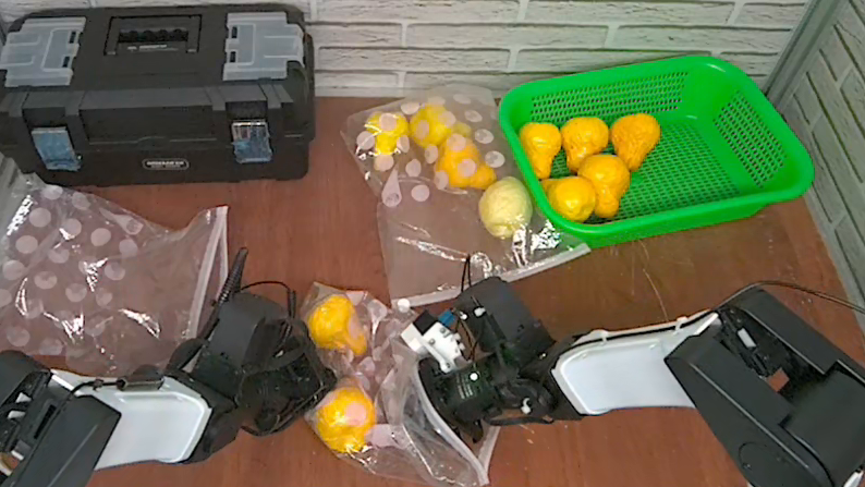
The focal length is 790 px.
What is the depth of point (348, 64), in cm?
122.9
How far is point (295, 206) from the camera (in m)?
1.105
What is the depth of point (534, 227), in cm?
101.2
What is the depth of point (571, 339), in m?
0.749
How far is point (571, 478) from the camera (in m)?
0.866
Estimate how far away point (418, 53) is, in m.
1.215
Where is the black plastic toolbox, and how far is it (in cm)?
(132, 96), 98.8 cm
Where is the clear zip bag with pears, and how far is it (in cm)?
(428, 160), 107.7 cm
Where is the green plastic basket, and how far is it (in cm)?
(675, 143), 116.4 cm
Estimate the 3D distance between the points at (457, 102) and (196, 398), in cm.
59.8
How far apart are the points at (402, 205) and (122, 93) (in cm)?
39.5
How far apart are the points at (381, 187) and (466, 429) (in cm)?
36.4
